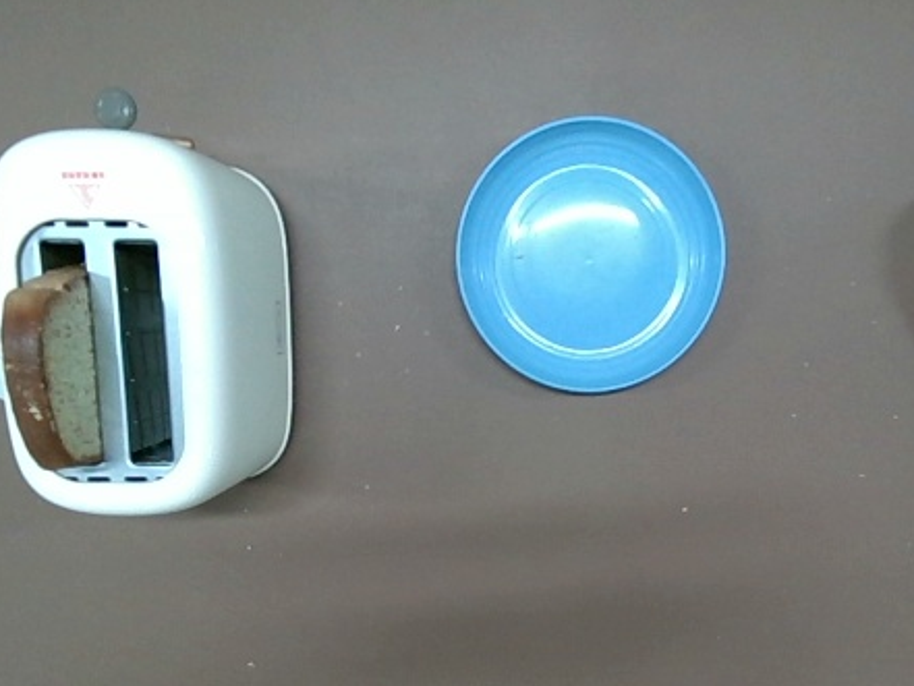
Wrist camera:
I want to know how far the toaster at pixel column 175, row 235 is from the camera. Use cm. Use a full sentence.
The estimated depth of the toaster at pixel column 175, row 235 from the camera is 45.1cm.
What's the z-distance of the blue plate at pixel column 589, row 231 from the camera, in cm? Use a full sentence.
The camera sees the blue plate at pixel column 589, row 231 at a depth of 60.5cm.
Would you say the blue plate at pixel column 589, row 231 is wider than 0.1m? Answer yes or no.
Yes
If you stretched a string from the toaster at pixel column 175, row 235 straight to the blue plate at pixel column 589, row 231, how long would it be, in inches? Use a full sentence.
The toaster at pixel column 175, row 235 and the blue plate at pixel column 589, row 231 sit about 11.6in from each other.
